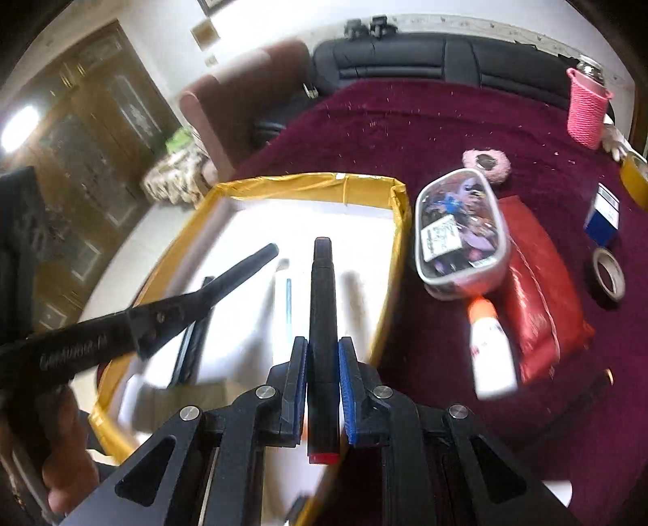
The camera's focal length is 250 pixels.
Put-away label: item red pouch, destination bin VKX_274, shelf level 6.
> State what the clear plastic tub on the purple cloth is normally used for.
storing small items
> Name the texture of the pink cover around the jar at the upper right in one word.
knitted
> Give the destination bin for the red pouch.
bin VKX_274
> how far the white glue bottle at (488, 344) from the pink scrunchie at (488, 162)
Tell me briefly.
Best guess: 7.6 in.
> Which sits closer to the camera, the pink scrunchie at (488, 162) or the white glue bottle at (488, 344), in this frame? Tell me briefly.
The white glue bottle, it seems.
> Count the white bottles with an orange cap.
one
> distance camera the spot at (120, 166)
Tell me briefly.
Close to 72.9 in.
